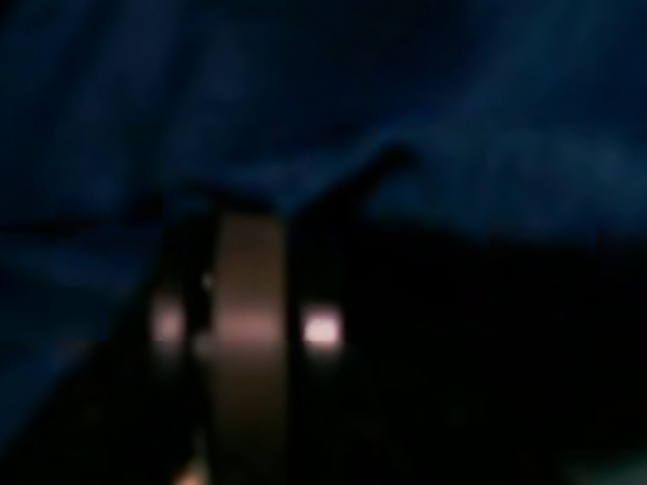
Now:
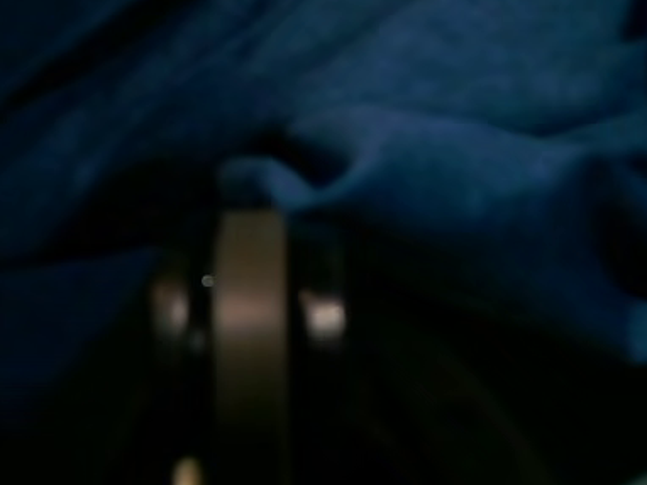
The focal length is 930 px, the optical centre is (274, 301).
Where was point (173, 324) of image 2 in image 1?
on the gripper
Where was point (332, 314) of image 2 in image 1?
on the gripper
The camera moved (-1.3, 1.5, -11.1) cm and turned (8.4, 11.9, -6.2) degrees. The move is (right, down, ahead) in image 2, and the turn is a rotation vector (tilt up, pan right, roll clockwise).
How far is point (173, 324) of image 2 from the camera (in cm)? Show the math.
Same point in image 1: it moves with the camera, so can't triangulate
Estimated depth ~ 9.0 cm
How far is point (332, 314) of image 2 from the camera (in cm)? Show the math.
Same point in image 1: it moves with the camera, so can't triangulate
Estimated depth ~ 9.2 cm
